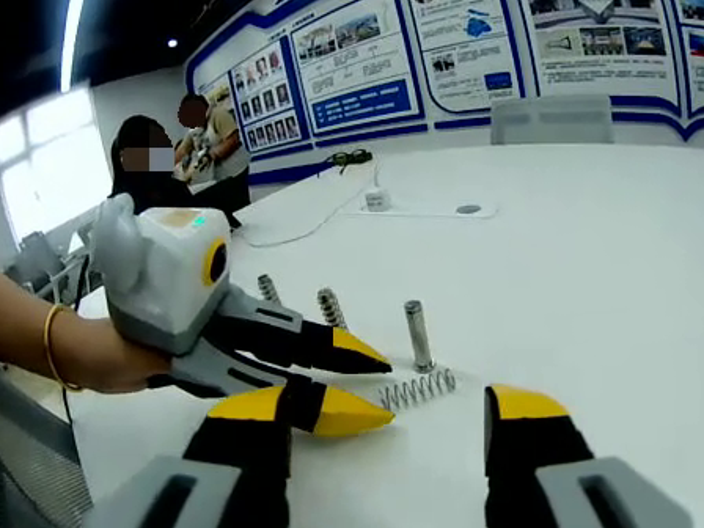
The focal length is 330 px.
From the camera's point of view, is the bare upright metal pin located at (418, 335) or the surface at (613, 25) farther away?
the surface at (613, 25)
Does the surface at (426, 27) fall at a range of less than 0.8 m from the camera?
no
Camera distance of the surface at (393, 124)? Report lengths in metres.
2.398 m
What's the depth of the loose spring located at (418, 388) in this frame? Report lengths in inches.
8.4 in
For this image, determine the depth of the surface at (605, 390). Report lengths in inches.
6.1 in
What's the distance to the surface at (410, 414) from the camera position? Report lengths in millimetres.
201 mm
